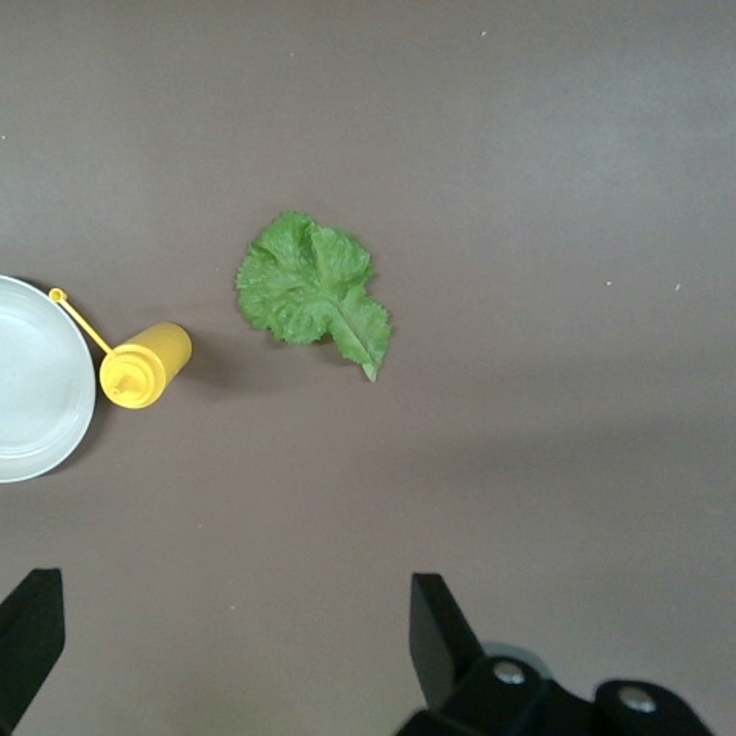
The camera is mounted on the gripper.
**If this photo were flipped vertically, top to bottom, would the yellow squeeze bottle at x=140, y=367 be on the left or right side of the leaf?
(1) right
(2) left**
2

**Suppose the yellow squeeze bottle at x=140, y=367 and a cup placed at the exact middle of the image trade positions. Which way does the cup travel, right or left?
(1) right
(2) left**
2

